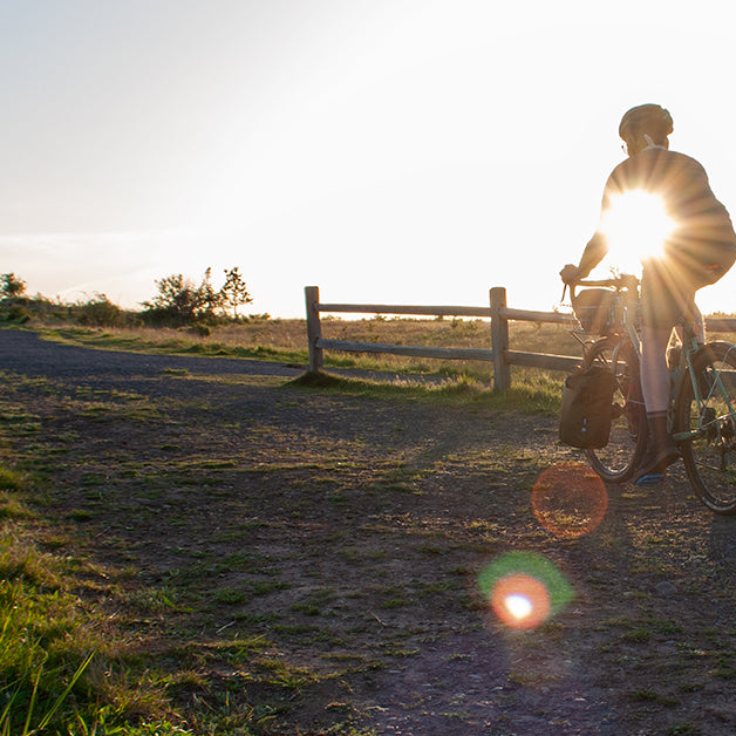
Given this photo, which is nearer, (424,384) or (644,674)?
(644,674)

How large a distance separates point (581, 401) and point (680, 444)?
0.80m

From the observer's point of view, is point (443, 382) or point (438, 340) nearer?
point (443, 382)

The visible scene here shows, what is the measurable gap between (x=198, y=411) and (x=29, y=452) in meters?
2.84

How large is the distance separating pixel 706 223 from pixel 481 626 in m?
2.99

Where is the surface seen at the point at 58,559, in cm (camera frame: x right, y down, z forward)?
(-168, 105, 478)

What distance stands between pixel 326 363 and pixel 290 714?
49.1 ft

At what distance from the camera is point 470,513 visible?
5.82 m

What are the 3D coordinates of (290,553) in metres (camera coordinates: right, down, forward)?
(-0.45, 1.09, 5.01)

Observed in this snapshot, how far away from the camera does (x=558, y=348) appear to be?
26.7 m

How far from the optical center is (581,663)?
10.9ft

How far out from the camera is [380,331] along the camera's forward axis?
39.2 m

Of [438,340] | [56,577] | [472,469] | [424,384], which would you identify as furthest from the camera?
[438,340]

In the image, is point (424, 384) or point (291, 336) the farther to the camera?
point (291, 336)

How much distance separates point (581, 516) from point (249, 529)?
2.21 metres

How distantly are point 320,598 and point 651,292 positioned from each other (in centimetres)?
291

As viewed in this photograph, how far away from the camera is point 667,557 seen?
4685 mm

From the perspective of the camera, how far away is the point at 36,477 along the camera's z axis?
707 cm

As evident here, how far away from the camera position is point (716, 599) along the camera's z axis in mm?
3984

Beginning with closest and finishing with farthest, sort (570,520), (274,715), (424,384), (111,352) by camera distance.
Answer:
(274,715) < (570,520) < (424,384) < (111,352)

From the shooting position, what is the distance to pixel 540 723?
2.87m

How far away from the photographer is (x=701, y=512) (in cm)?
561

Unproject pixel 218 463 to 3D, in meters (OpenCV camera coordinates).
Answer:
(-1.29, 0.85, 7.60)
